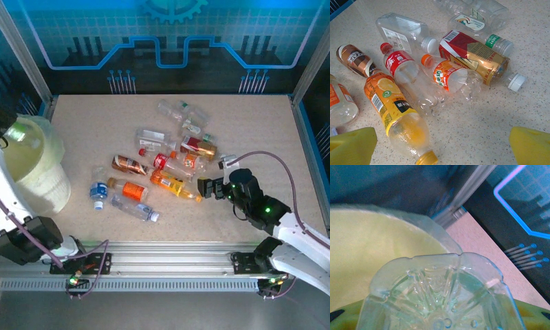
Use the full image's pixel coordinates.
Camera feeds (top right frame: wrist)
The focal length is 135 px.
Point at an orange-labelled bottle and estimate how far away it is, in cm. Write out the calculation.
Pixel: (395, 110)
Opposite edges: (385, 129), (417, 112)
Size in pixels = √((417 - 385)² + (129 - 112)²) = 36 px
Actual size ≈ 5.7 cm
Distance from the camera = focal length · actual size / size in pixels = 135 · 5.7 / 36 = 21.4 cm
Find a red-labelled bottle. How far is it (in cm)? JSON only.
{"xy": [409, 79], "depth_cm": 26.7}
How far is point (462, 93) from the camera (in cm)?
23.9
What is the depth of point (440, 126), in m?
0.255
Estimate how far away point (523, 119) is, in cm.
23.5
